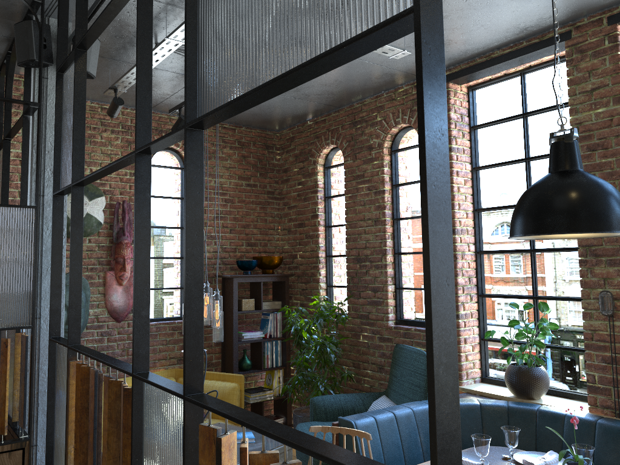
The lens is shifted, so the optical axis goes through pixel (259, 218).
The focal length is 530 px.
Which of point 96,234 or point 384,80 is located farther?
point 96,234

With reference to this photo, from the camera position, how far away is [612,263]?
324cm

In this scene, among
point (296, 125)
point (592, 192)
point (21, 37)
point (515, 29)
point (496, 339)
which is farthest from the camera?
point (296, 125)

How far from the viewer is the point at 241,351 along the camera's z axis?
5.71m

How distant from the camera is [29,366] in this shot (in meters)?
3.13

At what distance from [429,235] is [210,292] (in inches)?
120

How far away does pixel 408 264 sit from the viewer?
472cm

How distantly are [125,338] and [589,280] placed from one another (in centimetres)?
379

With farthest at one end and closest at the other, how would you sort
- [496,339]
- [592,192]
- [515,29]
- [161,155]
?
[161,155]
[496,339]
[515,29]
[592,192]

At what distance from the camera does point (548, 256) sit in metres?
3.84

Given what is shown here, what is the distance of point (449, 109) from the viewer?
14.0 ft

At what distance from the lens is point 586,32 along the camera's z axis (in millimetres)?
3432

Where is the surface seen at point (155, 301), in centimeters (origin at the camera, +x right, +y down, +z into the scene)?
(-103, 83, 534)

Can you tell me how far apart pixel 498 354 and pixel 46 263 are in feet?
11.0

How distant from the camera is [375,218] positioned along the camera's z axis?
4.89m

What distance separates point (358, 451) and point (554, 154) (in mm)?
1938

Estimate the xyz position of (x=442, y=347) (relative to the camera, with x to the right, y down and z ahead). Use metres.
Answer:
(0.24, 0.17, 0.71)

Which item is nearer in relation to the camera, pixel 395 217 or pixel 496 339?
pixel 496 339

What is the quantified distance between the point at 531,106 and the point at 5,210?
3682mm

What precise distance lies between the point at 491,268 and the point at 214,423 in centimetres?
252

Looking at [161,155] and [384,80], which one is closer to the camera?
[384,80]

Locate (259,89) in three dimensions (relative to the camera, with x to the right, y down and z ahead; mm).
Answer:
(0, -257, 1065)

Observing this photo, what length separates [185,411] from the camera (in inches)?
50.1
